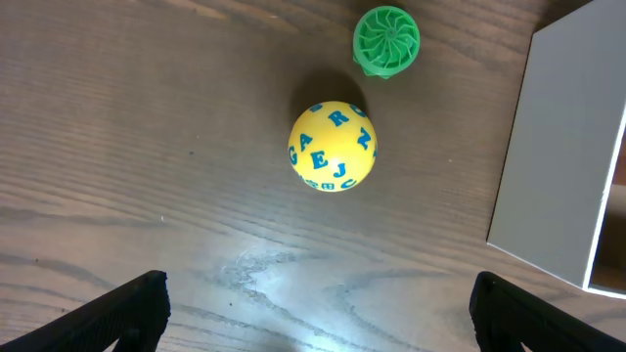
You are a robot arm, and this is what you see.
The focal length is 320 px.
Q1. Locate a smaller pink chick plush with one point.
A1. No smaller pink chick plush visible.

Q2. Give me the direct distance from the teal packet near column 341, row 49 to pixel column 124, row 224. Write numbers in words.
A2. No teal packet in this image.

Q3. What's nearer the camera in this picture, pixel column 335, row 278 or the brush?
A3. Not in frame.

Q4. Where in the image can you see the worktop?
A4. column 146, row 147

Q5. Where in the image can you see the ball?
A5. column 333, row 147

